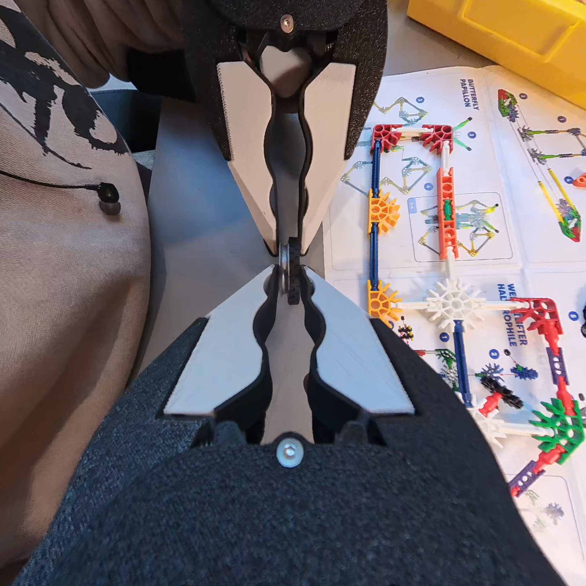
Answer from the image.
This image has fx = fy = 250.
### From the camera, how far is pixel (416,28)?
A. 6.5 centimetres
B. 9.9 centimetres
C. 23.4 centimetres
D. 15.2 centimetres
C

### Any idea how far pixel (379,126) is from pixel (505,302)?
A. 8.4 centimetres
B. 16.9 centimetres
B

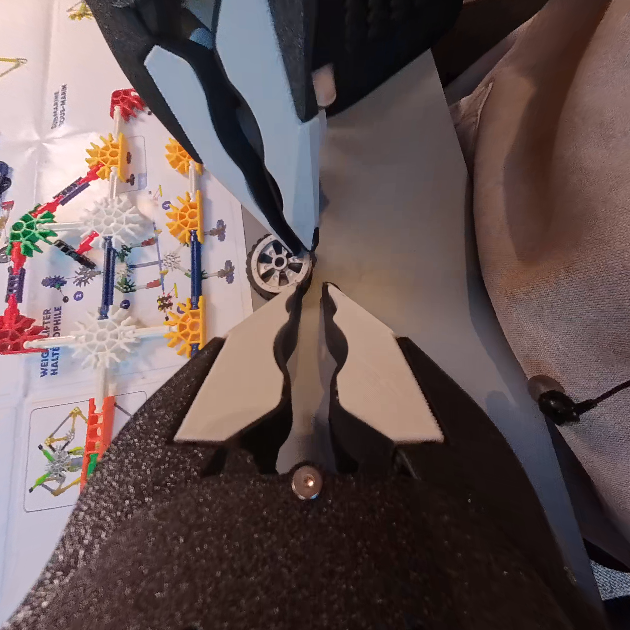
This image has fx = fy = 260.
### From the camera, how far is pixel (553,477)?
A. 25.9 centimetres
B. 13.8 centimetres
B

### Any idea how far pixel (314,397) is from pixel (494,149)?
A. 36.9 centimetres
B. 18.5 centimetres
B

